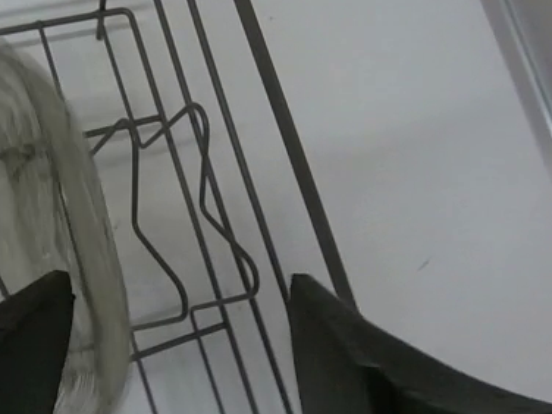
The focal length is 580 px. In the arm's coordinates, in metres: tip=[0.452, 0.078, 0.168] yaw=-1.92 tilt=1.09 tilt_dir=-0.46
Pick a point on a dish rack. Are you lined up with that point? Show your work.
Dish rack: at (209, 378)
Where the gripper would land if it went straight down: (132, 309)
Error right in the image ~ 0.040 m
Error up in the image ~ -0.034 m
Image right, in the arm's axes = (cos(yaw), sin(yaw)) = (cos(-1.92), sin(-1.92)) = (-0.342, -0.940)
Image up, in the arm's axes = (-sin(yaw), cos(yaw)) = (0.940, -0.342)
Move = error right * image right + error up * image up = 0.040 * (-0.342, -0.940) + (-0.034) * (0.940, -0.342) = (-0.046, -0.026) m
Goal = tip + move = (0.452, 0.078) + (-0.046, -0.026) = (0.406, 0.052) m
Length of the move = sqrt((-0.046)**2 + (-0.026)**2) = 0.053 m
Lined up (within 0.02 m)? 0.053 >= 0.02, so no
